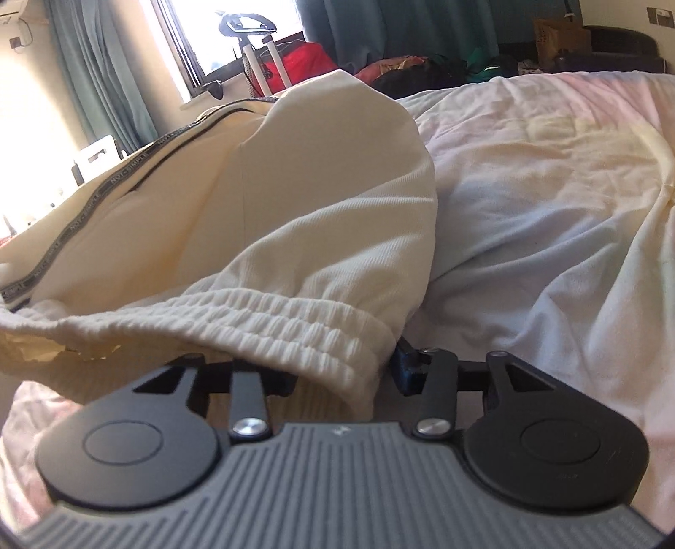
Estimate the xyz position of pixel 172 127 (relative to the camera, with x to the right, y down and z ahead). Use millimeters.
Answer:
(-1050, -881, 1562)

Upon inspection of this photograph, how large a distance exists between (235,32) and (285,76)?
0.319 metres

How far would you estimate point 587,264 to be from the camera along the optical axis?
14.1cm

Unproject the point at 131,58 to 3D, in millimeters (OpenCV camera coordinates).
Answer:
(-1319, -1322, 1257)

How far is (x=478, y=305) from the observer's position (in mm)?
165

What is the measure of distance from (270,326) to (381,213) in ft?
0.246

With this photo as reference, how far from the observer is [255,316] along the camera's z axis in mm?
98

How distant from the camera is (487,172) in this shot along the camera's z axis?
259 mm

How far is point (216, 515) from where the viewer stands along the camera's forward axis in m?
0.034

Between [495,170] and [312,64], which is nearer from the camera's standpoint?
[495,170]

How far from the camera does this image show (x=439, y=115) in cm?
43.6

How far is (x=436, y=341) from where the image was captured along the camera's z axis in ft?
0.542

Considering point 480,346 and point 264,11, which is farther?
point 264,11

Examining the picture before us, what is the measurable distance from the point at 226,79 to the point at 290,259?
5.823 feet

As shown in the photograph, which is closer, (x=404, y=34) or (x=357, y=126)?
(x=357, y=126)

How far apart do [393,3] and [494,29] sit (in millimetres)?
560

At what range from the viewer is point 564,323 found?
12.7 cm

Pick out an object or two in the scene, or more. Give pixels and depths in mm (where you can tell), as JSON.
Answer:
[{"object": "pale bed", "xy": [548, 190], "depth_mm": 209}, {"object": "trousers", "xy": [261, 169]}]
